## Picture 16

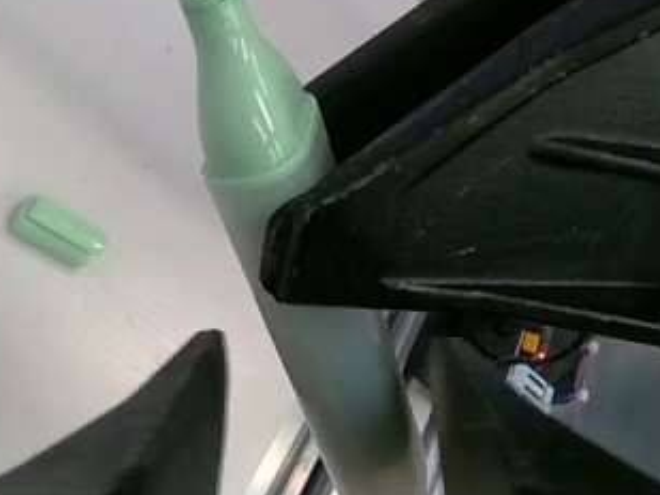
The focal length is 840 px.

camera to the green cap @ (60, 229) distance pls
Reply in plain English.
The range from the camera to the green cap @ (60, 229) is 41.9 centimetres.

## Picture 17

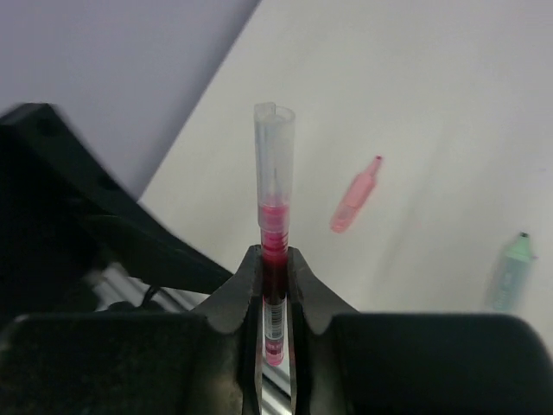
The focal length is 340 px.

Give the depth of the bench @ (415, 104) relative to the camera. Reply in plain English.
Looking through the camera, the bench @ (415, 104) is about 46.7 centimetres away.

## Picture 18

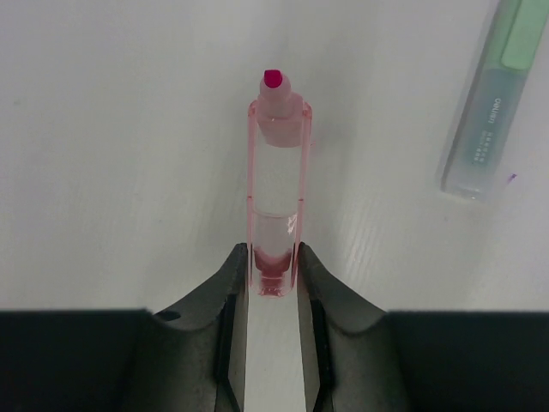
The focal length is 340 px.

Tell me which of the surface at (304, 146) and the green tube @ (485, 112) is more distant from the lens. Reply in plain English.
Of the two, the surface at (304, 146) and the green tube @ (485, 112), the farther is the green tube @ (485, 112).

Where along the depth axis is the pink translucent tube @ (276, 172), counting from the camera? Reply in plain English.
The range from the camera to the pink translucent tube @ (276, 172) is 13.7 centimetres.

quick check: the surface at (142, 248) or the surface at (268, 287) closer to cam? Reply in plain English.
Weighing the surface at (142, 248) against the surface at (268, 287) for camera distance, the nearer is the surface at (268, 287).

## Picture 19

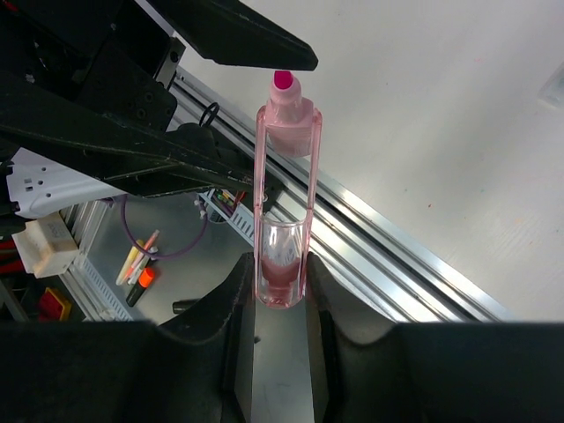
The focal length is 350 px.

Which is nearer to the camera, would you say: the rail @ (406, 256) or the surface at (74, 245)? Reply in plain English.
Of the rail @ (406, 256) and the surface at (74, 245), the lower depth value goes to the rail @ (406, 256).

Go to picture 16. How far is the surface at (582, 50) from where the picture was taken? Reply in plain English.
The camera is separated from the surface at (582, 50) by 9.9 centimetres.

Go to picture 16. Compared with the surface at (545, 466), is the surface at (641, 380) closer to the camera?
Nope.

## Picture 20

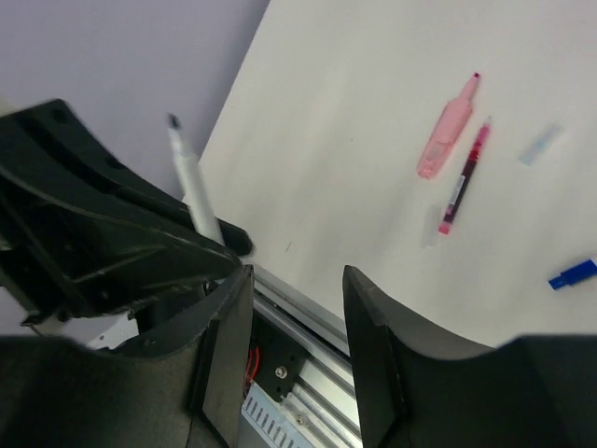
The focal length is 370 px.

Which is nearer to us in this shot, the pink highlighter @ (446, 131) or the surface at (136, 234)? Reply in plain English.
Comparing how far the pink highlighter @ (446, 131) and the surface at (136, 234) are from the camera, the nearer is the surface at (136, 234).

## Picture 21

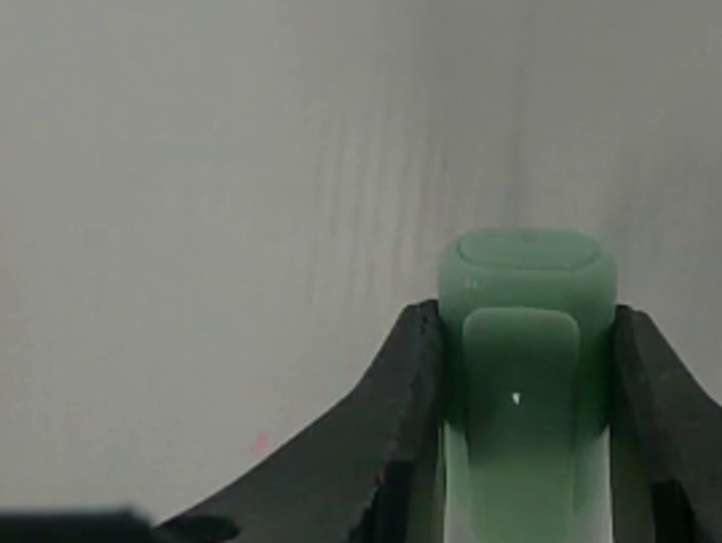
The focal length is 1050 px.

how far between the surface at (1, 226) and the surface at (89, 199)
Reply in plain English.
The Euclidean distance from the surface at (1, 226) to the surface at (89, 199) measures 2.2 centimetres.

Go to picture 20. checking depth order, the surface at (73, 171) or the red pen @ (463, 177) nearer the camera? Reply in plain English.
Of the surface at (73, 171) and the red pen @ (463, 177), the camera is closer to the surface at (73, 171).

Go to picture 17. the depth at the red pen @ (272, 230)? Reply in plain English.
The estimated depth of the red pen @ (272, 230) from the camera is 11.7 centimetres.

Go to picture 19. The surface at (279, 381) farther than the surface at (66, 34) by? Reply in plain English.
The surface at (279, 381) sits deeper in the scene than the surface at (66, 34), by 43.4 centimetres.

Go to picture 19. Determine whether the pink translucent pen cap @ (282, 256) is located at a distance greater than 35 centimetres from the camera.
Nope.

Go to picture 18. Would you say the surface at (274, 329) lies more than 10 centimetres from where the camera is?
Yep.

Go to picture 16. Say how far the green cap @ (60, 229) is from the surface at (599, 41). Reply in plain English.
In the real scene, the green cap @ (60, 229) and the surface at (599, 41) are separated by 36.1 centimetres, point to point.

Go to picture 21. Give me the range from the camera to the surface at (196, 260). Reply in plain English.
The depth of the surface at (196, 260) is 22.5 centimetres.

